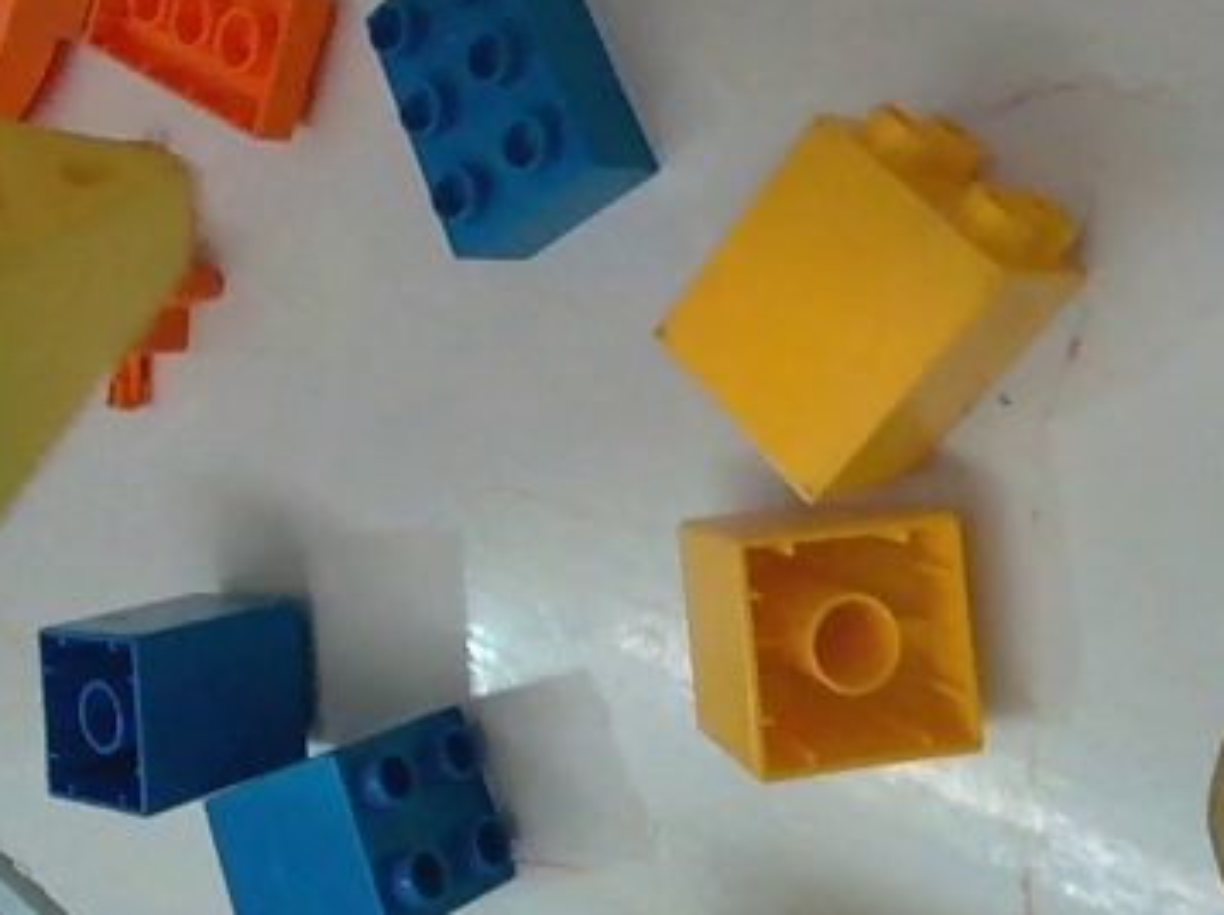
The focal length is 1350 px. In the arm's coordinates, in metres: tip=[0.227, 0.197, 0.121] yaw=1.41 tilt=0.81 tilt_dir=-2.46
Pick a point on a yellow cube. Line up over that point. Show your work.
Yellow cube: at (869, 303)
Where the gripper would land: (1050, 541)
Offset right in the image ~ -0.012 m
Offset up in the image ~ 0.031 m
Image right, in the arm's axes = (cos(yaw), sin(yaw)) = (cos(1.41), sin(1.41)) = (0.160, 0.987)
Image up, in the arm's axes = (-sin(yaw), cos(yaw)) = (-0.987, 0.160)
Move = offset right * image right + offset up * image up = -0.012 * (0.160, 0.987) + 0.031 * (-0.987, 0.160) = (-0.033, -0.007) m
Goal = tip + move = (0.227, 0.197) + (-0.033, -0.007) = (0.194, 0.190) m
Distance to move = sqrt((-0.033)**2 + (-0.007)**2) = 0.034 m
Lined up before moving (within 0.02 m)? 0.034 >= 0.02, so no
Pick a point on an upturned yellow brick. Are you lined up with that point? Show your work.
Upturned yellow brick: at (831, 642)
Where the gripper would land: (1050, 541)
Offset right in the image ~ -0.024 m
Offset up in the image ~ -0.014 m
Image right, in the arm's axes = (cos(yaw), sin(yaw)) = (cos(1.41), sin(1.41)) = (0.160, 0.987)
Image up, in the arm's axes = (-sin(yaw), cos(yaw)) = (-0.987, 0.160)
Move = offset right * image right + offset up * image up = -0.024 * (0.160, 0.987) + (-0.014) * (-0.987, 0.160) = (0.010, -0.026) m
Goal = tip + move = (0.227, 0.197) + (0.010, -0.026) = (0.237, 0.171) m
Distance to move = sqrt(0.010**2 + (-0.026)**2) = 0.028 m
Lined up (within 0.02 m)? 0.028 >= 0.02, so no
